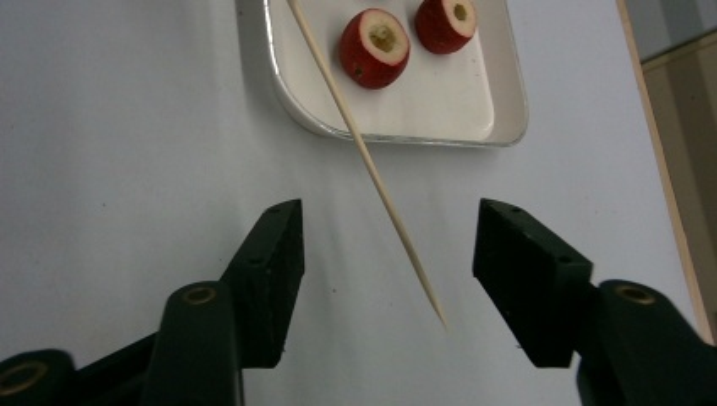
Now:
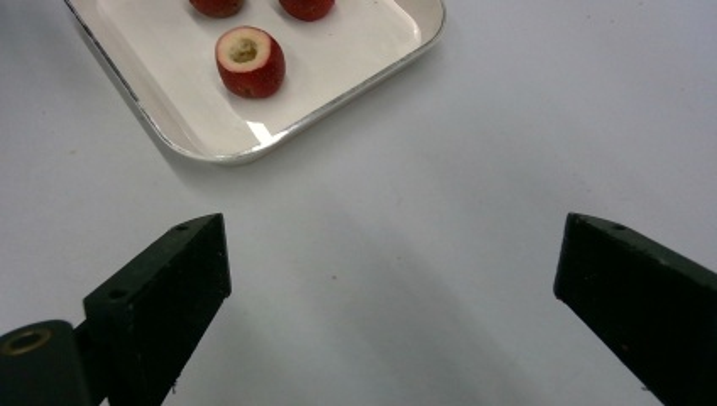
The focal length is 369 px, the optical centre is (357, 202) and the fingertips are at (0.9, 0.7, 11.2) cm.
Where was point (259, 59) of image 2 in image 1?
[392, 57]
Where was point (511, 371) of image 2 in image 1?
out of view
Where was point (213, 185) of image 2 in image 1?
[276, 132]
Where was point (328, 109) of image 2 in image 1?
[406, 142]
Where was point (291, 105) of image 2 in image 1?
[379, 112]
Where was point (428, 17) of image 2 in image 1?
[507, 123]
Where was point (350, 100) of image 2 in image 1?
[419, 145]
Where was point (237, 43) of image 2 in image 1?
[380, 26]
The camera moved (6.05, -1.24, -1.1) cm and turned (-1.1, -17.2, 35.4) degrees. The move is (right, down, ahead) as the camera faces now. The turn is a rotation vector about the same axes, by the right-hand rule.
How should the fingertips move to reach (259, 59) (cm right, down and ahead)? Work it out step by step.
In image 1: (392, 57)
Lens distortion: small
Corrected for the turn = (392, 57) rotated by (1.1, 17.2, -35.4) degrees = (403, 16)
Disparity in x = 403 - 259 = 144 px
Pixels from centre = 403 - 357 = 46 px
Depth = (focal length * move right - pixels from centre * move ahead) / disparity = (369 * 6.05 - 46 * (-1.1)) / 144 = (2232.45 - (-50.6)) / 144 = 2283.05 / 144 = 15.9 cm
Right of the camera = (x - centre x) * depth / focal length = (259 - 357) * 15.9 / 369 = -4.2 cm
Down from the camera = (y - centre y) * depth / focal length = (59 - 202) * 15.9 / 369 = -6.2 cm
Offset = (right, down, depth) - fingertips = (-4.2, -6.2, 15.9) - (0.9, 0.7, 11.2) = (-5.1, -6.9, 4.7) cm
Between the fingers? no
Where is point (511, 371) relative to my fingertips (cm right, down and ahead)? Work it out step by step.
In image 1: out of view, so can't triangulate
Depth: about 14.0 cm
Right of the camera = (x - centre x) * depth / focal length = (511 - 357) * 14.0 / 369 = 5.8 cm
Down from the camera = (y - centre y) * depth / focal length = (371 - 202) * 14.0 / 369 = 6.4 cm
Offset = (right, down, depth) - fingertips = (5.8, 6.4, 14.0) - (0.9, 0.7, 11.2) = (4.9, 5.7, 2.8) cm
Between the fingers? no
